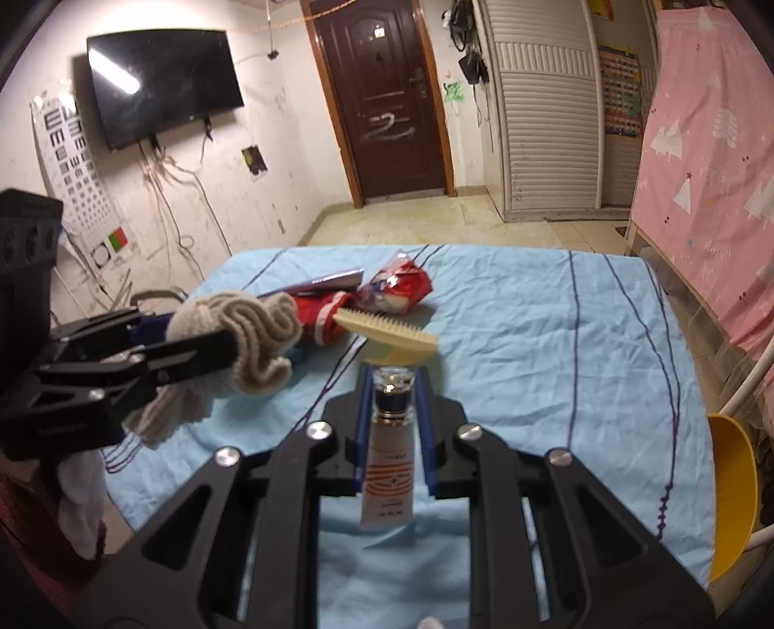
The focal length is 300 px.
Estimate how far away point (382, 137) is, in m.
2.188
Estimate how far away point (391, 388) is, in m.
0.106
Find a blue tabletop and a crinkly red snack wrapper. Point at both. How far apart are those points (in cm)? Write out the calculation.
Blue tabletop: pixel (604, 339), depth ≈ 18.4 cm
Crinkly red snack wrapper: pixel (405, 287), depth ≈ 24.2 cm
Difference across the image ≈ 15.7 cm
Depth difference = 24.2 − 18.4 = 5.8 cm
Distance = √(difference across the image² + depth difference²) = √(15.7² + 5.8²) = 16.7 cm
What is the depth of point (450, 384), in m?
0.192
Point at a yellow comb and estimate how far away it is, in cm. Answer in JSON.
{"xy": [387, 330], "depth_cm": 19.8}
